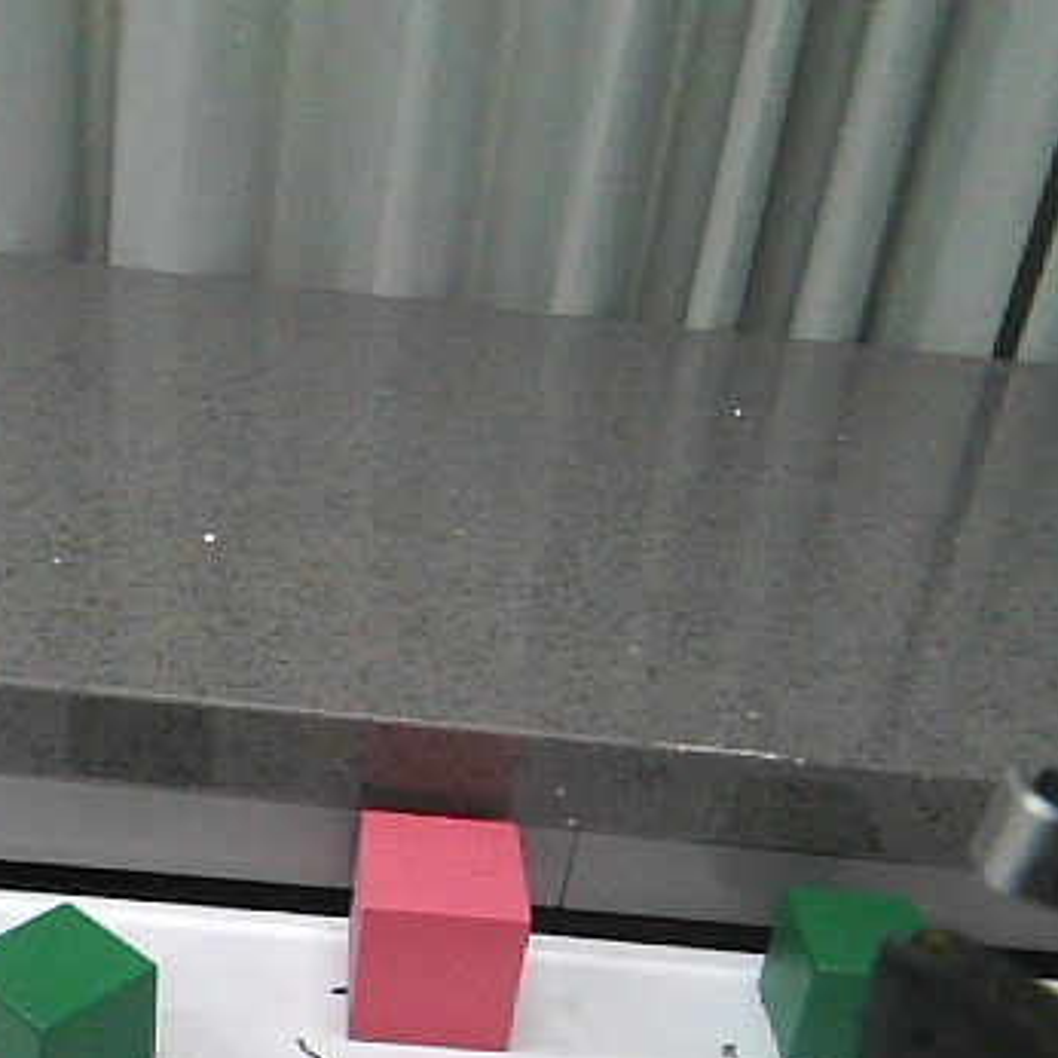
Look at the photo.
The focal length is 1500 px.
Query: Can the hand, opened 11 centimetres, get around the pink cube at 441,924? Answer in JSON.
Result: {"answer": true}
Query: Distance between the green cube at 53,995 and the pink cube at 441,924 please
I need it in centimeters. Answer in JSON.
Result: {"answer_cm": 13.2}
